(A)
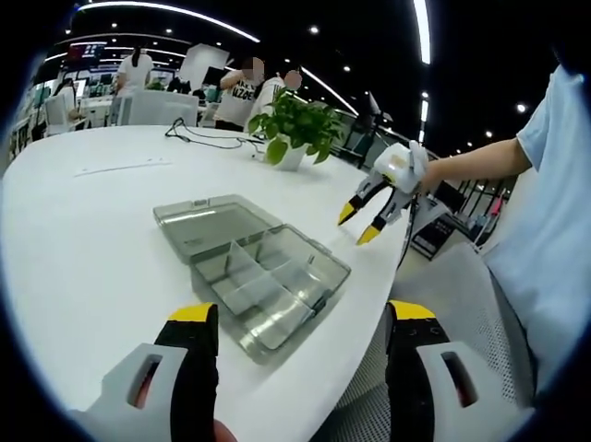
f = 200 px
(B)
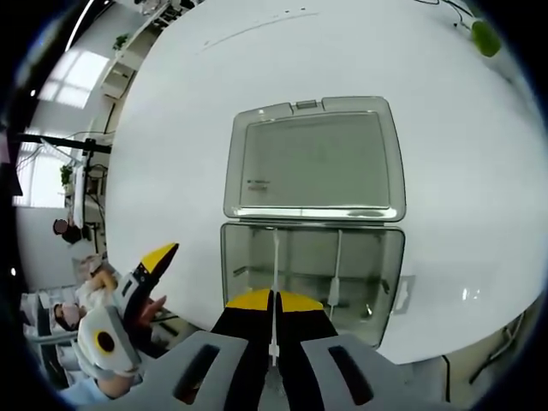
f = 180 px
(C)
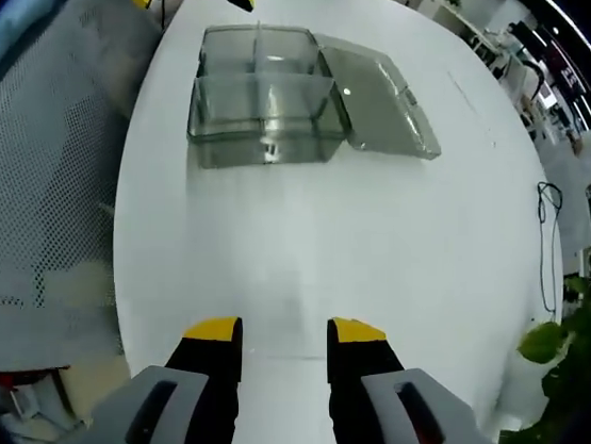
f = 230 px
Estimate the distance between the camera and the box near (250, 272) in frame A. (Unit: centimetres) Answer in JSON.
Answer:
{"answer_cm": 19.4}
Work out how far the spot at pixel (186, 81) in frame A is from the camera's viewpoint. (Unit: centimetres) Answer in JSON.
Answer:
{"answer_cm": 261.9}
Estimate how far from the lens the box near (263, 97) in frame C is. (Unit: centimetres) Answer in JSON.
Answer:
{"answer_cm": 19.8}
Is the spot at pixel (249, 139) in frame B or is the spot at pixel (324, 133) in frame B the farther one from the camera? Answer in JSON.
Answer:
{"answer": "spot at pixel (249, 139) in frame B"}
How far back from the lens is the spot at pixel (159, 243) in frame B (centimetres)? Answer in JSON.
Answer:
{"answer_cm": 27.9}
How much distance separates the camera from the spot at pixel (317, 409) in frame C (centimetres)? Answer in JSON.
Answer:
{"answer_cm": 13.4}
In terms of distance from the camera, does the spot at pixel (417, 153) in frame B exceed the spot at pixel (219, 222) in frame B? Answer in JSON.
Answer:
{"answer": false}
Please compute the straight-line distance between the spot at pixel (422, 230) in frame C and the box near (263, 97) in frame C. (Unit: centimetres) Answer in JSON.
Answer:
{"answer_cm": 20.5}
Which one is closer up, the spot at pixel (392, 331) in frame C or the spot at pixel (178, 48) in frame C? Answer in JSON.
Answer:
{"answer": "spot at pixel (392, 331) in frame C"}
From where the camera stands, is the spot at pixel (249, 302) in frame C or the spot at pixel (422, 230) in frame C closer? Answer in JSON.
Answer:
{"answer": "spot at pixel (249, 302) in frame C"}
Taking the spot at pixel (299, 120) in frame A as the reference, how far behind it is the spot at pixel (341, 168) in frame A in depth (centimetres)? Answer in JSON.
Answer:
{"answer_cm": 79.7}
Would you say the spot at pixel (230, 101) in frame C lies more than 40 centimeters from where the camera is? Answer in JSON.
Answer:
{"answer": false}
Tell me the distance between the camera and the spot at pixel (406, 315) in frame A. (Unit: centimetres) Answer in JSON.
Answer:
{"answer_cm": 8.6}
